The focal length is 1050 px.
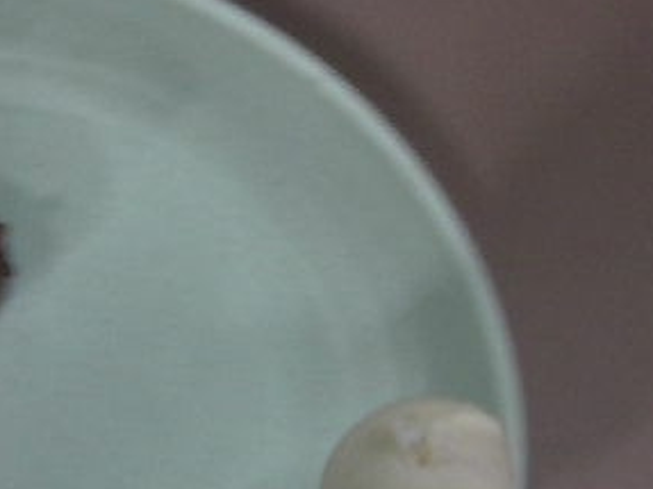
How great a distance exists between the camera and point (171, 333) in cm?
20.0

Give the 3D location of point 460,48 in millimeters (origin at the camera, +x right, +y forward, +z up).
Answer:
(24, 191, 36)

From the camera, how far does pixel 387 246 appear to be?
0.616ft

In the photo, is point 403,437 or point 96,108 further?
point 96,108

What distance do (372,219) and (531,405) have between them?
0.188 feet

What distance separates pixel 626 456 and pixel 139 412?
0.10 metres

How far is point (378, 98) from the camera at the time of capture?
0.633 feet

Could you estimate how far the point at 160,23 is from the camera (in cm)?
16.8

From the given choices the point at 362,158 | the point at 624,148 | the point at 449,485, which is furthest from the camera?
the point at 624,148

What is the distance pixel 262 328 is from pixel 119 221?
0.110ft

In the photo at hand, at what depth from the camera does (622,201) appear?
0.20 m

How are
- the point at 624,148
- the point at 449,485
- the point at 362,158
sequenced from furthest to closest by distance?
1. the point at 624,148
2. the point at 362,158
3. the point at 449,485

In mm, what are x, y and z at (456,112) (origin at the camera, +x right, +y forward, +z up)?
(24, 195, 24)

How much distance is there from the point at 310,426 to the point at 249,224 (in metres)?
0.04

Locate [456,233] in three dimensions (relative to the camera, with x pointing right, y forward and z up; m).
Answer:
(0.022, 0.176, 0.002)

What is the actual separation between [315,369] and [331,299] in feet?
0.05

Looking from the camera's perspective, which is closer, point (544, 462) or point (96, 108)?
point (96, 108)

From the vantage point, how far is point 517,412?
0.19 meters

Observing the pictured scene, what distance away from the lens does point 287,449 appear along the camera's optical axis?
0.684 ft

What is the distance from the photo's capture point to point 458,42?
191 millimetres

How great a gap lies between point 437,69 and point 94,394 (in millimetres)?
90

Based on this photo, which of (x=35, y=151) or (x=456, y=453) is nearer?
(x=456, y=453)

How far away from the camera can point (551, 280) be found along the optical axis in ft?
0.68
